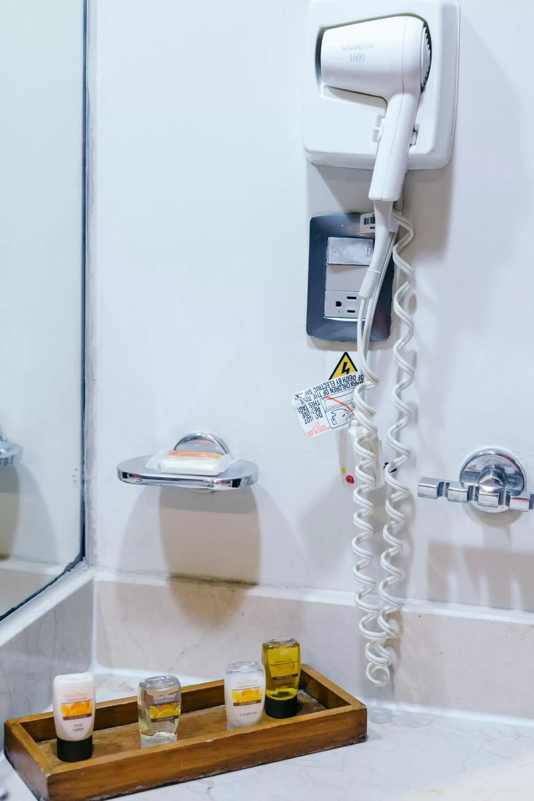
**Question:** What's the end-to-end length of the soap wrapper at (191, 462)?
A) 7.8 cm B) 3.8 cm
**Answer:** A

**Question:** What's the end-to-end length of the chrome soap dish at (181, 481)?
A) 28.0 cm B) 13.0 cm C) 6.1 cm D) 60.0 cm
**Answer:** B

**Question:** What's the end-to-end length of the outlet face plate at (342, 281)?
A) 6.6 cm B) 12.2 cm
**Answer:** B

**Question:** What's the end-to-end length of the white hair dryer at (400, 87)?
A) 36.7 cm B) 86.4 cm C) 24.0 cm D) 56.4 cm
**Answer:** C

